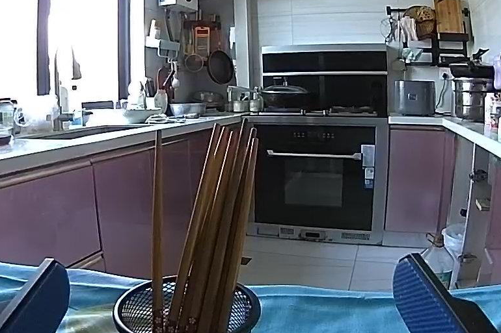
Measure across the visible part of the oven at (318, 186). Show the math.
Actual size ≈ 76.5 cm
Edge pixels: (317, 240), (321, 118)
Size in the image = √((321 − 317)² + (240 − 118)²) = 122 px
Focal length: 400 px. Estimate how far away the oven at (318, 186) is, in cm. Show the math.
Depth = focal length × actual size ÷ size in the image = 400 × 76.5 ÷ 122 = 250.8 cm
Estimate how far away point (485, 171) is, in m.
1.380
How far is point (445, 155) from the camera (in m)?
2.069
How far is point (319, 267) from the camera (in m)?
2.087
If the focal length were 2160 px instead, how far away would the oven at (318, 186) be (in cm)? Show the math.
Depth = focal length × actual size ÷ size in the image = 2160 × 76.5 ÷ 122 = 1354.4 cm
